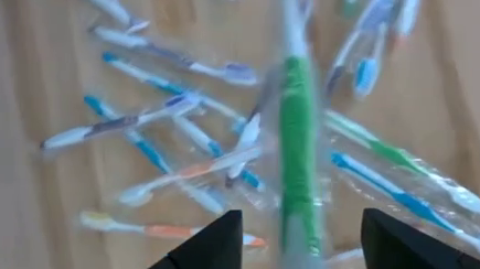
Prompt: How much left-right adjustment before the fingers are lined up with the toothbrush at pixel (340, 124) in cm?
Response: right: 4.6cm

Prompt: Along the approach axis only, how far from the fingertips to the toothbrush at pixel (340, 124) in cm?
Response: 21.6cm

